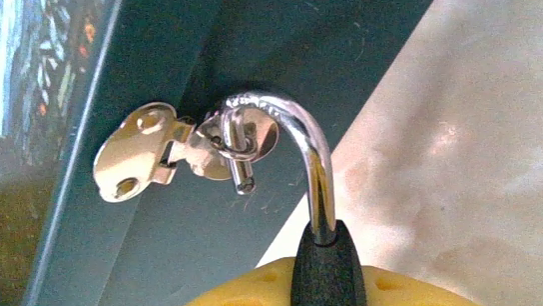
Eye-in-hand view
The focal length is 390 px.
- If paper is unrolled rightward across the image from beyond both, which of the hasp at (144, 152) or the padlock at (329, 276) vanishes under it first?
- the hasp
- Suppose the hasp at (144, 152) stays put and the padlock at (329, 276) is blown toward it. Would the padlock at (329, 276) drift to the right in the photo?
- no
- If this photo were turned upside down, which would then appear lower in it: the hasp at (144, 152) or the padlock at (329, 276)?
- the hasp
